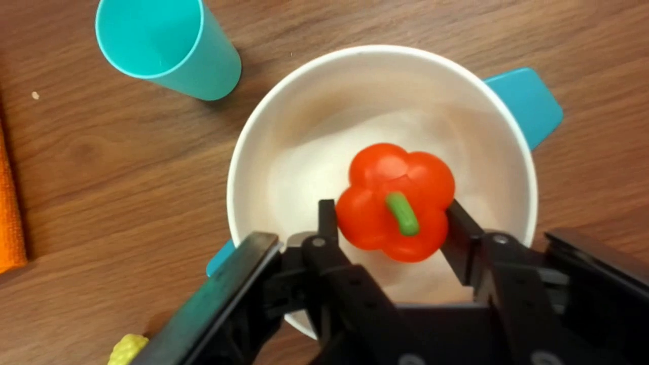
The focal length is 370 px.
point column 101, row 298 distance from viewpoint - 9.3 inches
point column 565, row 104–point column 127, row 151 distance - 10.3 inches
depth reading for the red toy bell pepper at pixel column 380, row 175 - 5.8 inches
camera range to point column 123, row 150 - 9.3 inches
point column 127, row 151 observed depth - 9.3 inches
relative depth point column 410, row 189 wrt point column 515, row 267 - 1.7 inches
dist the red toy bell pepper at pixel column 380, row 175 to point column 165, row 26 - 5.6 inches
